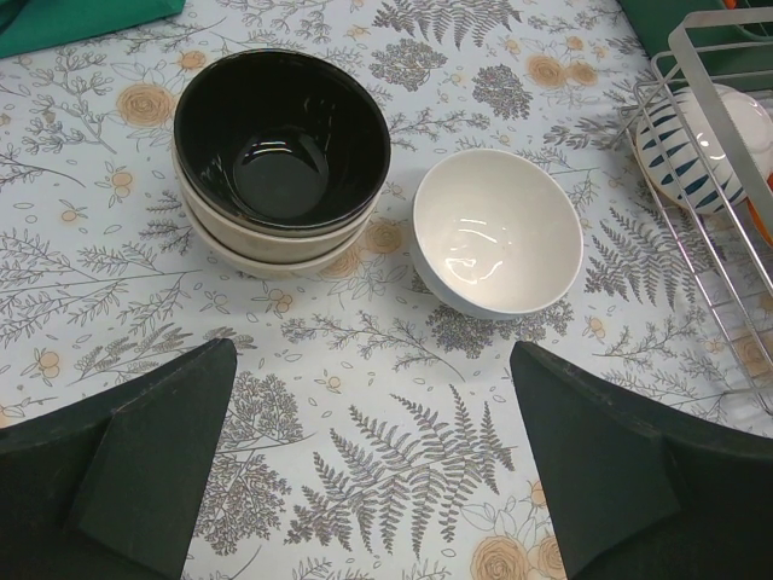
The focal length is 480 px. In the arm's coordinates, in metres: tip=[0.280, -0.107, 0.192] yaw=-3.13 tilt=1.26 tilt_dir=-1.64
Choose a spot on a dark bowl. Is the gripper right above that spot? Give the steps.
Dark bowl: pixel (283, 138)
Where the gripper would land: (313, 417)
Offset right in the image ≈ -0.034 m
Offset up in the image ≈ 0.156 m
Image right, in the arm's axes = (cos(yaw), sin(yaw)) = (cos(-3.13), sin(-3.13)) = (-1.000, -0.012)
Image up, in the arm's axes = (-sin(yaw), cos(yaw)) = (0.012, -1.000)
Move = offset right * image right + offset up * image up = -0.034 * (-1.000, -0.012) + 0.156 * (0.012, -1.000) = (0.036, -0.156) m
Goal = tip + move = (0.280, -0.107) + (0.036, -0.156) = (0.316, -0.263) m
Distance to move = sqrt(0.036^2 + (-0.156)^2) = 0.160 m
Lined up (within 0.02 m)? 0.160 >= 0.02, so no
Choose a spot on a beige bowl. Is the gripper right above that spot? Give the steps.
Beige bowl: pixel (259, 247)
Where the gripper would land: (313, 417)
Offset right in the image ≈ -0.041 m
Offset up in the image ≈ 0.074 m
Image right, in the arm's axes = (cos(yaw), sin(yaw)) = (cos(-3.13), sin(-3.13)) = (-1.000, -0.012)
Image up, in the arm's axes = (-sin(yaw), cos(yaw)) = (0.012, -1.000)
Move = offset right * image right + offset up * image up = -0.041 * (-1.000, -0.012) + 0.074 * (0.012, -1.000) = (0.042, -0.074) m
Goal = tip + move = (0.280, -0.107) + (0.042, -0.074) = (0.322, -0.181) m
Distance to move = sqrt(0.042^2 + (-0.074)^2) = 0.085 m
Lined up (within 0.02 m)? 0.085 >= 0.02, so no
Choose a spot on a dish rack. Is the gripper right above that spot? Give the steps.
Dish rack: pixel (726, 248)
Where the gripper would land: (313, 417)
Offset right in the image ≈ 0.364 m
Offset up in the image ≈ 0.158 m
Image right, in the arm's axes = (cos(yaw), sin(yaw)) = (cos(-3.13), sin(-3.13)) = (-1.000, -0.012)
Image up, in the arm's axes = (-sin(yaw), cos(yaw)) = (0.012, -1.000)
Move = offset right * image right + offset up * image up = 0.364 * (-1.000, -0.012) + 0.158 * (0.012, -1.000) = (-0.362, -0.162) m
Goal = tip + move = (0.280, -0.107) + (-0.362, -0.162) = (-0.082, -0.269) m
Distance to move = sqrt((-0.362)^2 + (-0.162)^2) = 0.397 m
Lined up (within 0.02 m)? 0.397 >= 0.02, so no
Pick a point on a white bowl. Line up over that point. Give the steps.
White bowl: pixel (498, 248)
Where the gripper would land: (313, 417)
Offset right in the image ≈ 0.124 m
Offset up in the image ≈ 0.121 m
Image right, in the arm's axes = (cos(yaw), sin(yaw)) = (cos(-3.13), sin(-3.13)) = (-1.000, -0.012)
Image up, in the arm's axes = (-sin(yaw), cos(yaw)) = (0.012, -1.000)
Move = offset right * image right + offset up * image up = 0.124 * (-1.000, -0.012) + 0.121 * (0.012, -1.000) = (-0.123, -0.122) m
Goal = tip + move = (0.280, -0.107) + (-0.123, -0.122) = (0.157, -0.229) m
Distance to move = sqrt((-0.123)^2 + (-0.122)^2) = 0.173 m
Lined up to begin with (within 0.02 m)? 0.173 >= 0.02, so no
